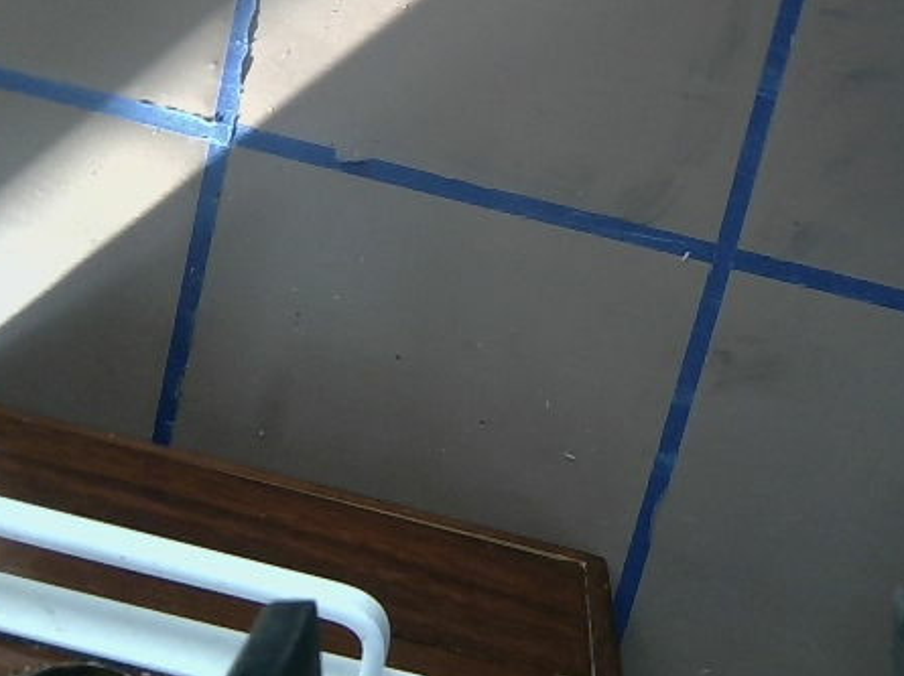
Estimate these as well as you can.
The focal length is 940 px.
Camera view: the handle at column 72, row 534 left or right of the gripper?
left

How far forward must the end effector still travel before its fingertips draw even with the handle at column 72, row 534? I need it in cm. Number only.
14.1

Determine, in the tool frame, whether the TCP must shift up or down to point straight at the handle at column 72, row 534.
down

